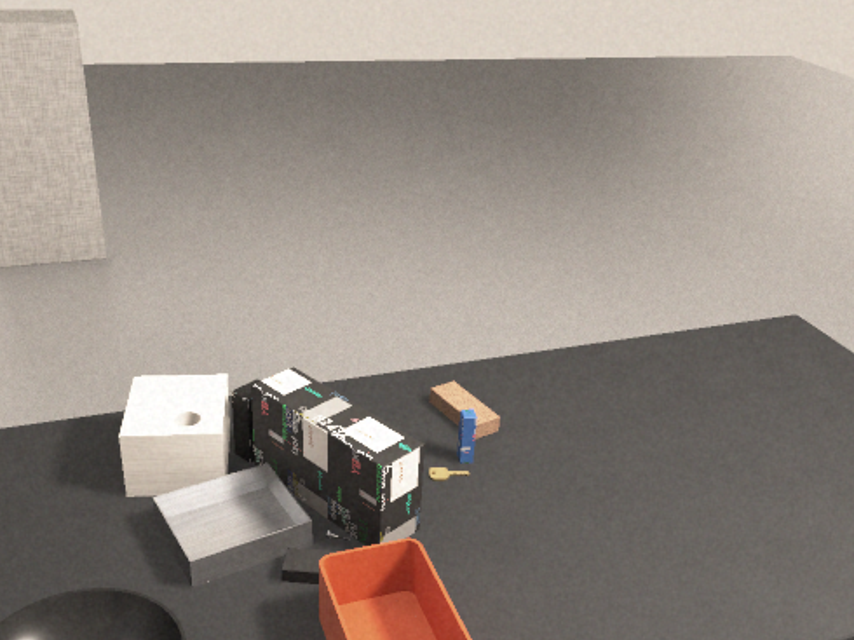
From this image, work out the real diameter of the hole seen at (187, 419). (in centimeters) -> 3
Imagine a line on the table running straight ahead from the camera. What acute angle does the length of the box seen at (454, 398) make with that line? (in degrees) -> 36
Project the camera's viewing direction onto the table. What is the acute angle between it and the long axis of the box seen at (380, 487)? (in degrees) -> 48
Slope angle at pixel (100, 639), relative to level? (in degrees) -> 33
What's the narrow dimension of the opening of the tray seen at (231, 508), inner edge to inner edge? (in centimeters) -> 10
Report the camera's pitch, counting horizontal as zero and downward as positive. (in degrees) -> 27
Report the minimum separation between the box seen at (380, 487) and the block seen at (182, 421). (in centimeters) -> 3
